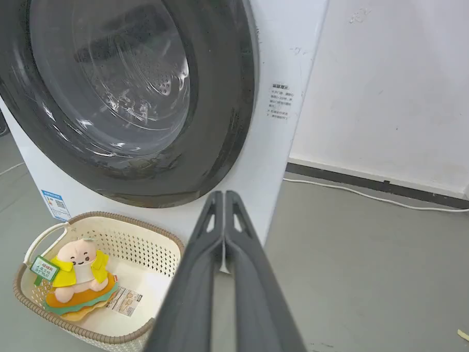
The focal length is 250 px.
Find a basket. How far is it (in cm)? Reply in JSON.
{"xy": [142, 247], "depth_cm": 61.9}
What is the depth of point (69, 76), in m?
0.474
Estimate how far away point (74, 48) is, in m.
0.436
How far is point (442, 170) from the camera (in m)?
0.827
